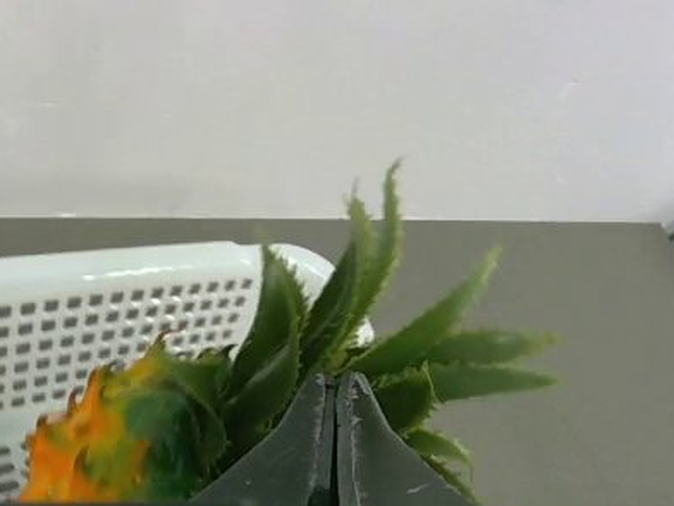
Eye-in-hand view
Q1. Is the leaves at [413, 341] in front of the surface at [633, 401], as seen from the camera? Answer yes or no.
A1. yes

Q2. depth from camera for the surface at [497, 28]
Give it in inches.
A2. 17.2

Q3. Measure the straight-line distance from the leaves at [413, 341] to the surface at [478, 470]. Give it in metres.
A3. 0.369

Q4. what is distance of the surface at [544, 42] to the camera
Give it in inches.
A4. 18.3

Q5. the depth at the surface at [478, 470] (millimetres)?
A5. 487

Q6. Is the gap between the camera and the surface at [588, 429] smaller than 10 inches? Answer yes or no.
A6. no

